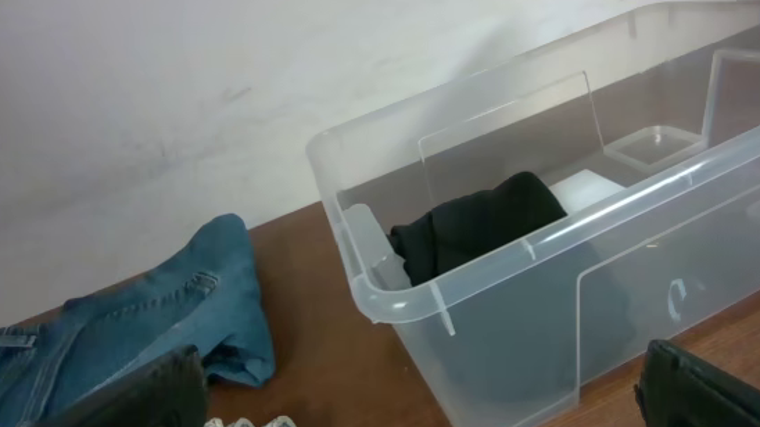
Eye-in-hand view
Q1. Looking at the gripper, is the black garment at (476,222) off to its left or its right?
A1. Right, no doubt.

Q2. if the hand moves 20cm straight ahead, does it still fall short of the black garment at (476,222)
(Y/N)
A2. Y

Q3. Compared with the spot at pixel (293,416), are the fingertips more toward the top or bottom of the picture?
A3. The fingertips are nearer the top of the picture than the spot at pixel (293,416).

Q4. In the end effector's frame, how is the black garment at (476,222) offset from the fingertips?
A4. Move the gripper 4.1cm to the right, 10.6cm down and 26.5cm forward.

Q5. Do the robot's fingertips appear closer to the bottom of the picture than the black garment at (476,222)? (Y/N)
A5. Y.

